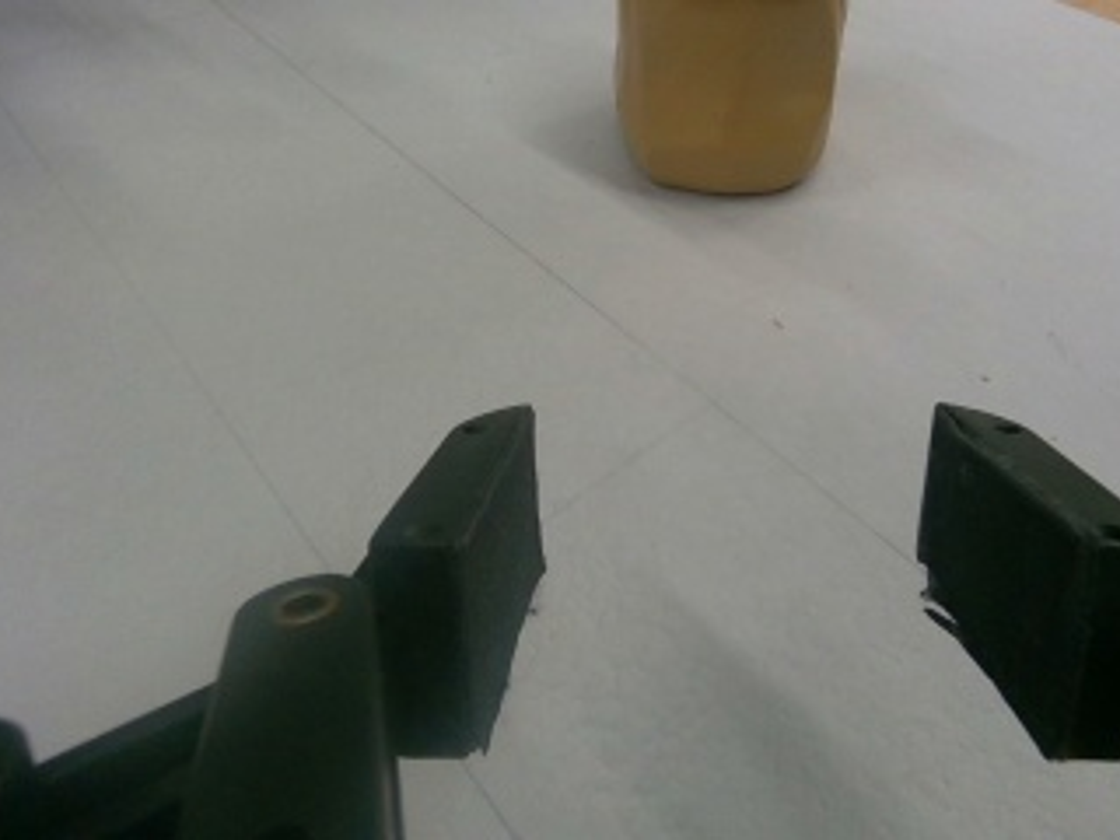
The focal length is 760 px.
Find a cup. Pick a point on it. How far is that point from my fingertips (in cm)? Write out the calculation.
Where the fingertips would meet: pixel (724, 463), depth ≈ 11.2 cm
Cup: pixel (729, 92), depth ≈ 22.0 cm
Forward = object depth - fingertip depth = 22.0 - 11.2 = 10.8 cm
Right of the fingertips ≈ 1.0 cm
Down from the fingertips ≈ -10.1 cm
Distance = √(forward² + right² + down²) = √(10.8² + 1.0² + (-10.1)²) = 14.8 cm
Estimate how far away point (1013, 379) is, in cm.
19.9
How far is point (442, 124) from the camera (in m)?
0.272
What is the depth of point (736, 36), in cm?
20.9
